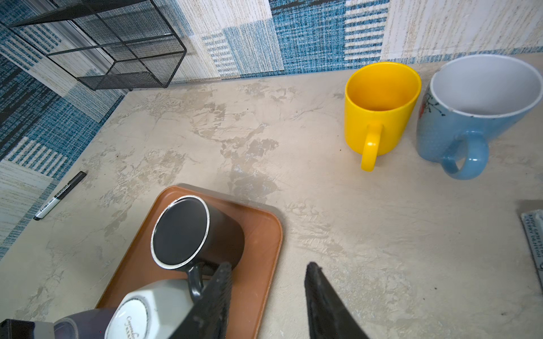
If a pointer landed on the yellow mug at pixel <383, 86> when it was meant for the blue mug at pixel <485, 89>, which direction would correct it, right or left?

right

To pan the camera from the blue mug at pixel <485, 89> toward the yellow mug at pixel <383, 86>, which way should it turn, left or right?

left

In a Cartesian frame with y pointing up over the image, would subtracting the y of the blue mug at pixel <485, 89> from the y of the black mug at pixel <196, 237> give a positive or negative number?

negative

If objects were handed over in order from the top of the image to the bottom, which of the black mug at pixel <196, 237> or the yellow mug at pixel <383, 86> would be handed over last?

the black mug

